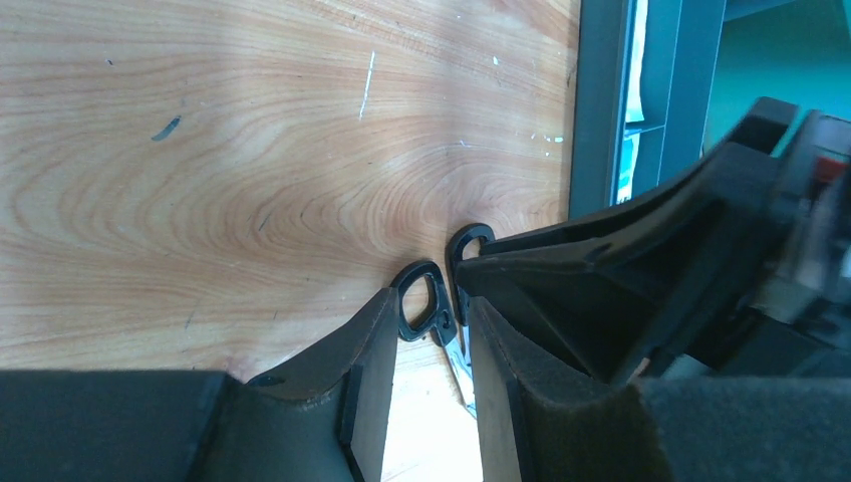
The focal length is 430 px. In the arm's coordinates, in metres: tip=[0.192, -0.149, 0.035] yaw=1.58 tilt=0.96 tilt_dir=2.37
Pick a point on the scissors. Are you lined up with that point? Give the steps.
Scissors: at (439, 316)
Going straight down, the gripper lands at: (376, 278)
Offset right in the picture ≈ 0.033 m
Offset up in the picture ≈ -0.025 m
Picture right, in the arm's axes = (cos(yaw), sin(yaw)) = (cos(1.58), sin(1.58)) = (-0.009, 1.000)
Picture up, in the arm's axes = (-sin(yaw), cos(yaw)) = (-1.000, -0.009)
Move = offset right × picture right + offset up × picture up = 0.033 × (-0.009, 1.000) + (-0.025) × (-1.000, -0.009) = (0.025, 0.033) m
New position = tip + move = (0.192, -0.149) + (0.025, 0.033) = (0.217, -0.116) m
Distance to move = √(0.025² + 0.033²) = 0.041 m
Lined up (within 0.02 m)? 0.041 ≥ 0.02, so no
